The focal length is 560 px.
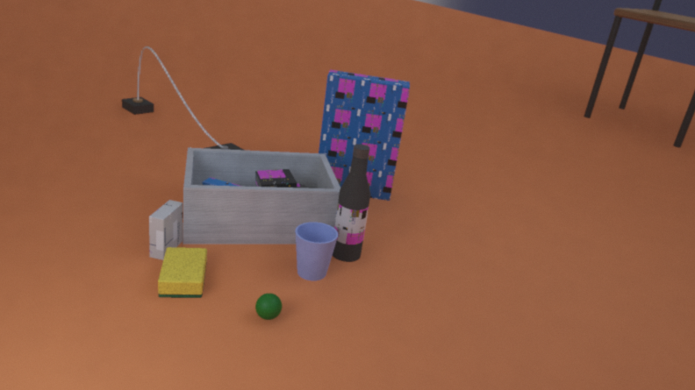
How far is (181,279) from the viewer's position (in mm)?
930

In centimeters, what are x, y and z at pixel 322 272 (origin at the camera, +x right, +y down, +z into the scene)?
(-4.6, 14.1, 102.9)

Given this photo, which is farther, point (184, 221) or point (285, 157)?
point (285, 157)

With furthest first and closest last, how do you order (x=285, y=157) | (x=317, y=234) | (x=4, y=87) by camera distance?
(x=4, y=87)
(x=285, y=157)
(x=317, y=234)

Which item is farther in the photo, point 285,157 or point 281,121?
point 281,121

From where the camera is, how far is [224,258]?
3.485 feet

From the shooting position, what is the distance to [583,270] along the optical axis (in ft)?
3.925

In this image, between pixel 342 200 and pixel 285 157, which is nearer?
pixel 342 200

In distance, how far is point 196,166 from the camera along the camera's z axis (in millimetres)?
1222

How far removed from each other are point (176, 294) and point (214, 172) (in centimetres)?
37.1

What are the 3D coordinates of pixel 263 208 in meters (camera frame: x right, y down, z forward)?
(-0.162, 0.025, 1.091)

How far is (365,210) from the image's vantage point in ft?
3.509

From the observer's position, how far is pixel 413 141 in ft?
5.979

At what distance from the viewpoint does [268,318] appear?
900 mm

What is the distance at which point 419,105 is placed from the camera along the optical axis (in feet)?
7.335

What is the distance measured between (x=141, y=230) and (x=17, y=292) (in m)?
0.259

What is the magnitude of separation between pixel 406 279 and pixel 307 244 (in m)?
0.217

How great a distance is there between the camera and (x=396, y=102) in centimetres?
128.1

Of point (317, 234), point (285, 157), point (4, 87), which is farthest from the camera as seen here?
point (4, 87)

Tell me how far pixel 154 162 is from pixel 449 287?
80.0 centimetres

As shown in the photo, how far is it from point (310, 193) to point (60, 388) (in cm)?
53.2

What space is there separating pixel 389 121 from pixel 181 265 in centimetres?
58.5

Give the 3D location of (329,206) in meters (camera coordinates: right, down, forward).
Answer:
(-0.036, 0.023, 1.120)
